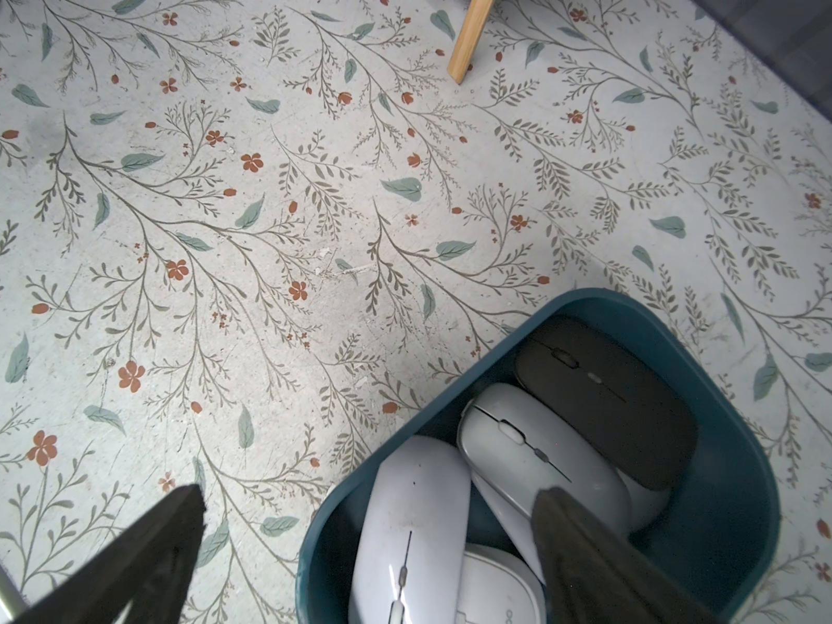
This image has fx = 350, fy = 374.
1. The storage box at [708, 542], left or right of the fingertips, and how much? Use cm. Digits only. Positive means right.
18.9
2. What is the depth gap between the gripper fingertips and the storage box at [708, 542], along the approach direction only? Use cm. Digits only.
6.0
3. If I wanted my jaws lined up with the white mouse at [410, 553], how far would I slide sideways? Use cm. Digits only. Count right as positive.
1.9
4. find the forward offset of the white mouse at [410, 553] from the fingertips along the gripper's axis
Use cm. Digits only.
5.1
